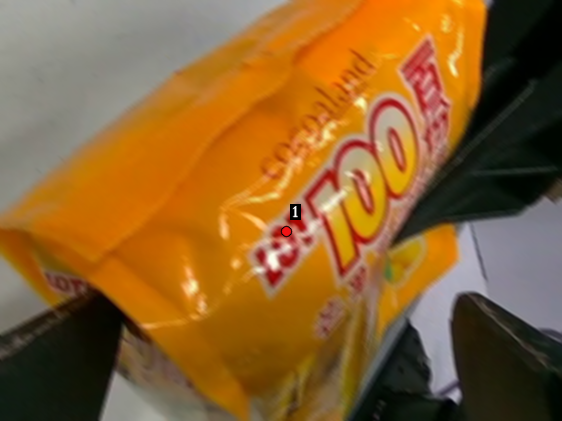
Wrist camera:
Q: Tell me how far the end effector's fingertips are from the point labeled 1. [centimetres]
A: 2.6
